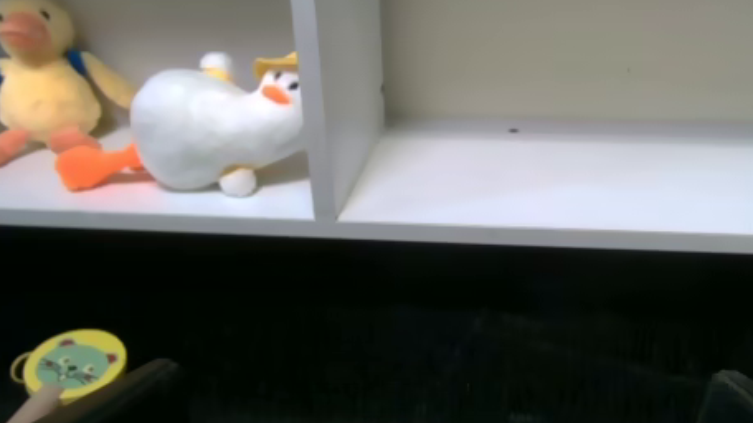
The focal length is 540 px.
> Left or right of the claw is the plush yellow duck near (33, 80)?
Left.
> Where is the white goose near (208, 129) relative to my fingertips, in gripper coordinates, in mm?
Left: 145 millimeters, down: 37 millimeters, forward: 229 millimeters.
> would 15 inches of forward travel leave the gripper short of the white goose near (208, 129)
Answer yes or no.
No.
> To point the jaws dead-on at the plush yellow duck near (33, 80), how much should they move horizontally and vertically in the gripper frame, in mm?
Left: 303 millimeters, down: 28 millimeters.
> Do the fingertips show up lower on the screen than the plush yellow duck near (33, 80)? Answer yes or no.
Yes.
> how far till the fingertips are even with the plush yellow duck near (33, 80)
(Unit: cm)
30.6 centimeters.
